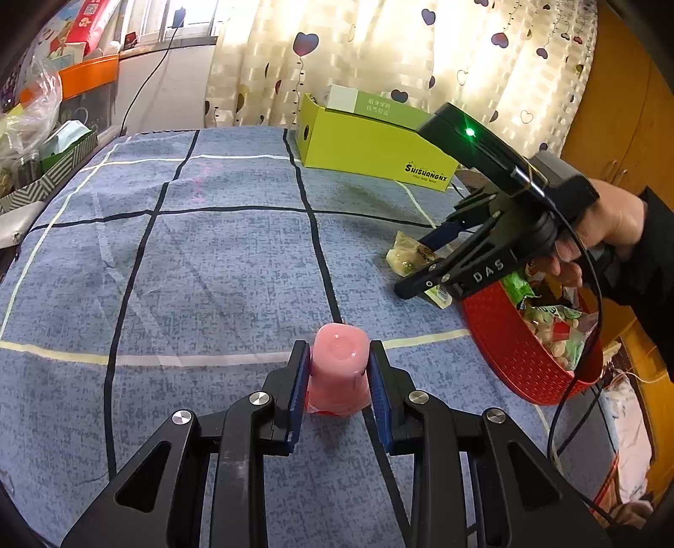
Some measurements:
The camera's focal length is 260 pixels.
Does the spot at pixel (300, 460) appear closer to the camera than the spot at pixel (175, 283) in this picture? Yes
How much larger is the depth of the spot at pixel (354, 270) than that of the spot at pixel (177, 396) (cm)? 10.5 centimetres
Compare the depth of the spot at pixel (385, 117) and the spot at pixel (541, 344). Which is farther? The spot at pixel (385, 117)
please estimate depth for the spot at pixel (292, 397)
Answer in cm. 8.1 centimetres
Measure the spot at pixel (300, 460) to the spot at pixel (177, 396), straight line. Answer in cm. 8.0 centimetres
